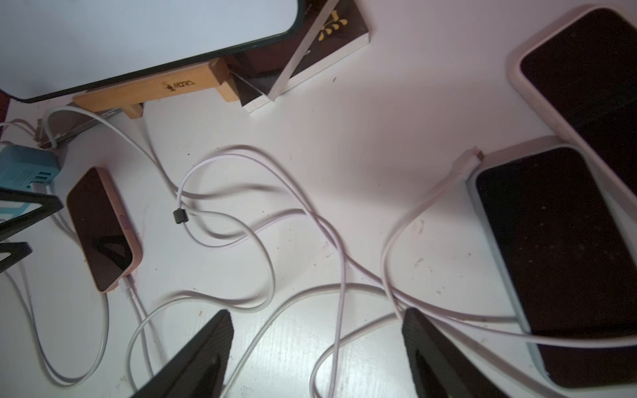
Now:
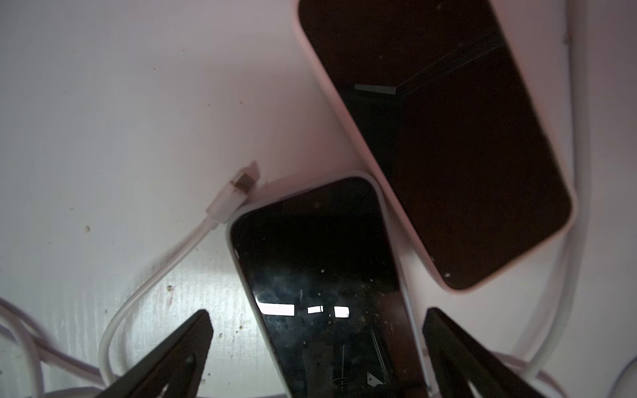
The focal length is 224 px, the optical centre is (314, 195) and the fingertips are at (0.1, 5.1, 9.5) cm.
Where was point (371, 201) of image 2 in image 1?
[579, 163]
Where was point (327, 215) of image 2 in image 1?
[543, 172]
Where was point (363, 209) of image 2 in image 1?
[570, 169]
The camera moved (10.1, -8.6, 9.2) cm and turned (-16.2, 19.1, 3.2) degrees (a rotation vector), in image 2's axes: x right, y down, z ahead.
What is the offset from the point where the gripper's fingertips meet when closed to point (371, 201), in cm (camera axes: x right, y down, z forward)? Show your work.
In image 1: (579, 163)
Lens distortion: small
Without the rotation = (579, 163) rotated by (16.2, -19.1, -3.2) degrees = (456, 101)
Parallax in y = 101 − 201 = -100 px
Pixels from centre = 101 − 195 = -94 px
Depth = (focal length × move down − pixels from centre × move ahead) ÷ parallax = (224 × (-8.6) − (-94) × 9.2) ÷ (-100) = (-1926.4 − (-864.8)) ÷ (-100) = -1061.6 ÷ (-100) = 10.6 cm
Right of the camera = (x − centre x) × depth ÷ focal length = (371 − 314) × 10.6 ÷ 224 = 2.7 cm
Down from the camera = (y − centre y) × depth ÷ focal length = (201 − 195) × 10.6 ÷ 224 = 0.3 cm
Offset = (right, down, depth) − fingertips = (2.7, 0.3, 10.6) − (0.1, 5.1, 9.5) = (2.6, -4.8, 1.1) cm
Would closing now pinch that exact spot? no
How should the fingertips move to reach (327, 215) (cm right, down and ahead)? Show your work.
In image 1: (543, 172)
Lens distortion: small
Without the rotation = (543, 172) rotated by (16.2, -19.1, -3.2) degrees = (432, 108)
Parallax in y = 108 − 215 = -107 px
Pixels from centre = 108 − 195 = -87 px
Depth = (focal length × move down − pixels from centre × move ahead) ÷ parallax = (224 × (-8.6) − (-87) × 9.2) ÷ (-107) = (-1926.4 − (-800.4)) ÷ (-107) = -1126 ÷ (-107) = 10.5 cm
Right of the camera = (x − centre x) × depth ÷ focal length = (327 − 314) × 10.5 ÷ 224 = 0.6 cm
Down from the camera = (y − centre y) × depth ÷ focal length = (215 − 195) × 10.5 ÷ 224 = 0.9 cm
Offset = (right, down, depth) − fingertips = (0.6, 0.9, 10.5) − (0.1, 5.1, 9.5) = (0.5, -4.2, 1.0) cm
Would closing now pinch that exact spot? no
